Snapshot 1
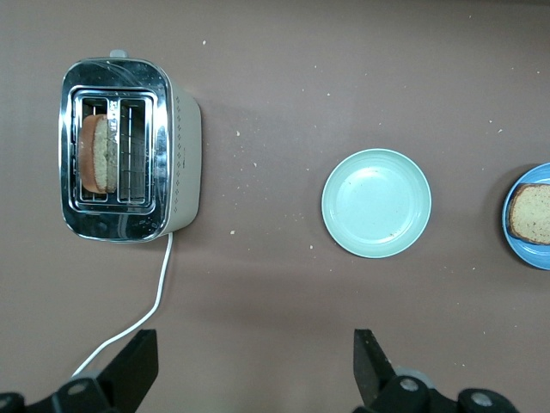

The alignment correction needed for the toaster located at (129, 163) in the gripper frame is 20 cm to the left and 10 cm up.
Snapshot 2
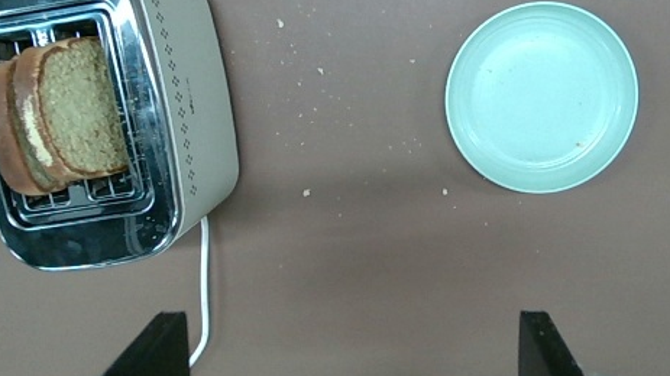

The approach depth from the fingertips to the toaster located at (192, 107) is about 33 cm.
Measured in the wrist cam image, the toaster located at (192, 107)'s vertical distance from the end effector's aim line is 4 cm up.
